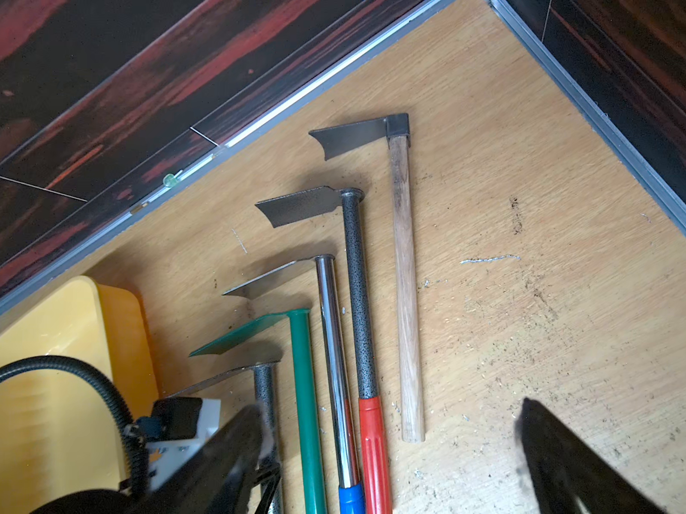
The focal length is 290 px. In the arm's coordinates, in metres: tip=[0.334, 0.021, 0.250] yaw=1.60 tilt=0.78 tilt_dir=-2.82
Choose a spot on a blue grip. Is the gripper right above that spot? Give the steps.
Blue grip: pixel (351, 497)
Going straight down, the gripper lands at: (446, 365)
Gap right in the image ≈ -0.103 m
Gap up in the image ≈ -0.123 m
Image right, in the arm's axes = (cos(yaw), sin(yaw)) = (cos(1.60), sin(1.60)) = (-0.029, 1.000)
Image up, in the arm's axes = (-sin(yaw), cos(yaw)) = (-1.000, -0.029)
Move = gap right × image right + gap up × image up = -0.103 × (-0.029, 1.000) + (-0.123) × (-1.000, -0.029) = (0.126, -0.099) m
New position = tip + move = (0.334, 0.021) + (0.126, -0.099) = (0.460, -0.078) m
Length of the move = √(0.126² + (-0.099)²) = 0.160 m
Lined up (within 0.02 m)? 0.160 ≥ 0.02, so no
